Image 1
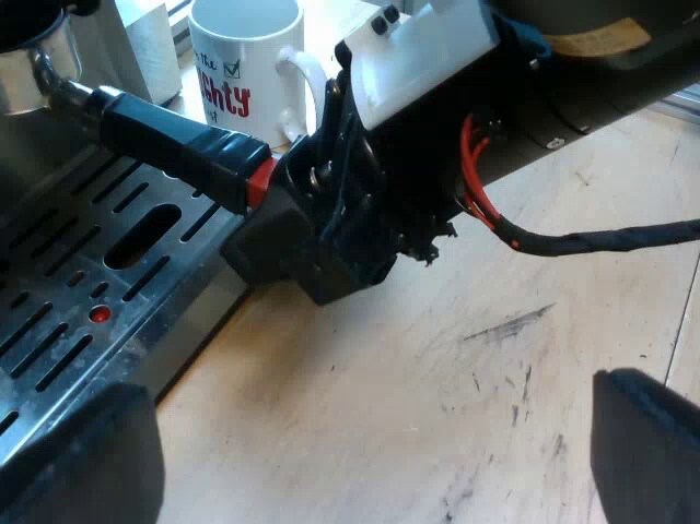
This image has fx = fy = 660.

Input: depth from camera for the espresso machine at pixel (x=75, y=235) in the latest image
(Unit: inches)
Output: roughly 14.9 inches
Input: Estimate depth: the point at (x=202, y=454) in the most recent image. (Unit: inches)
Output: roughly 14.0 inches
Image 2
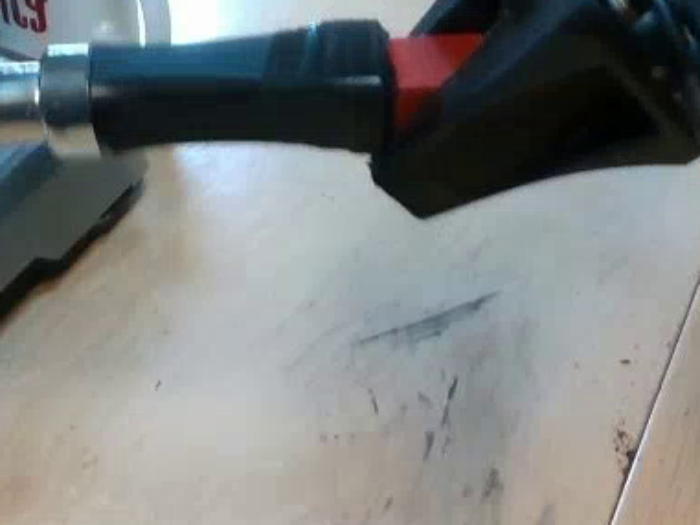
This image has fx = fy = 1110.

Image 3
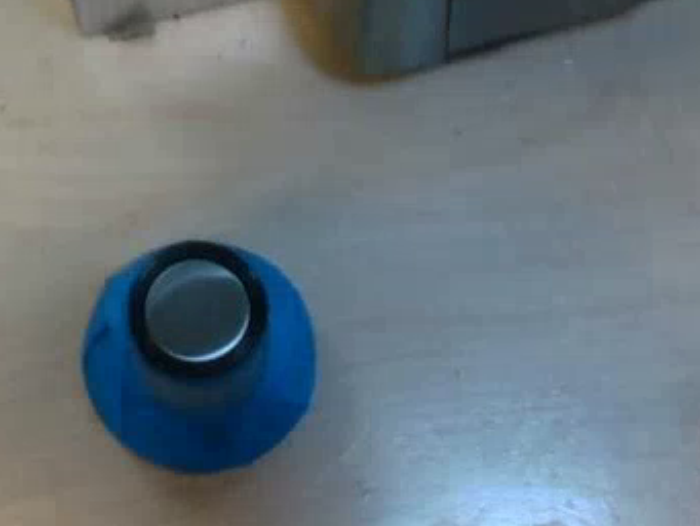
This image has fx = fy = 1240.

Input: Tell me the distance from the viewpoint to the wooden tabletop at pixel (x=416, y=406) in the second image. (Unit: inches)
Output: roughly 17.2 inches
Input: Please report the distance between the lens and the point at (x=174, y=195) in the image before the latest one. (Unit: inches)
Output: roughly 20.4 inches
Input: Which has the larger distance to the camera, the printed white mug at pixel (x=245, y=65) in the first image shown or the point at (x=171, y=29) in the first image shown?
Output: the point at (x=171, y=29) in the first image shown
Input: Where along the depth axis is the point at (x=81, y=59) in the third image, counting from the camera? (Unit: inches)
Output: roughly 11.5 inches
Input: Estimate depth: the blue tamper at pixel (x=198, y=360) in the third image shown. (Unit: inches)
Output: roughly 8.3 inches
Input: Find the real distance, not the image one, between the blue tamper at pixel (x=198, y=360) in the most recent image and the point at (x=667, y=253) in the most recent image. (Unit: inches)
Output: roughly 5.3 inches
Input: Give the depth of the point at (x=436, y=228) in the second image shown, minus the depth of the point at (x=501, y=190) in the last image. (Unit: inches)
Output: 8.5 inches
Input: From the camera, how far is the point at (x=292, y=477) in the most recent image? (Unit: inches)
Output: roughly 10.9 inches
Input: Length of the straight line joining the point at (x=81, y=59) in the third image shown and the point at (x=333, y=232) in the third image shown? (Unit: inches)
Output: roughly 2.9 inches
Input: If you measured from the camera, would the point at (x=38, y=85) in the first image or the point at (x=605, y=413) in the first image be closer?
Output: the point at (x=605, y=413) in the first image
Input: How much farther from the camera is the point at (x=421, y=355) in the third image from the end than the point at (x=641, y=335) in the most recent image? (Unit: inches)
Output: 4.4 inches
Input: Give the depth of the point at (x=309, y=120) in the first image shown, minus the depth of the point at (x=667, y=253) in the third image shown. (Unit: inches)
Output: 9.4 inches
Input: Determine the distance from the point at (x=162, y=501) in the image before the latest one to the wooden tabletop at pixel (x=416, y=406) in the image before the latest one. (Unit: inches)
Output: roughly 4.1 inches
